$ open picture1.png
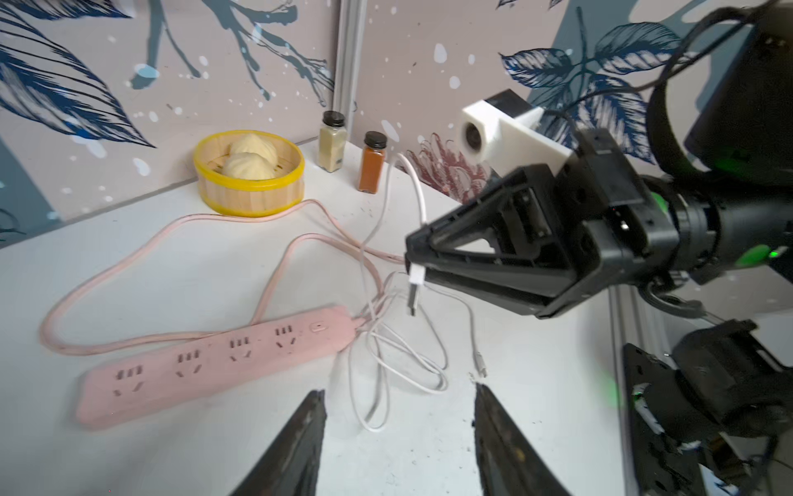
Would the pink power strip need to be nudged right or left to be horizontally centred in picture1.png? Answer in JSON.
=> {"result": "right"}
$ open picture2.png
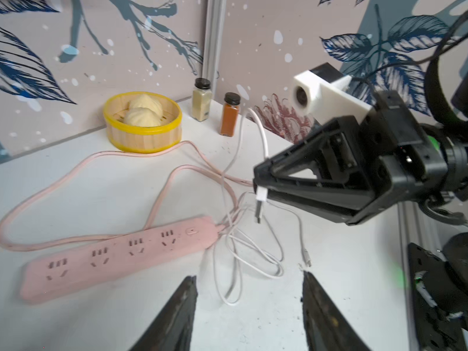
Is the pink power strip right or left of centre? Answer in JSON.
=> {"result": "left"}
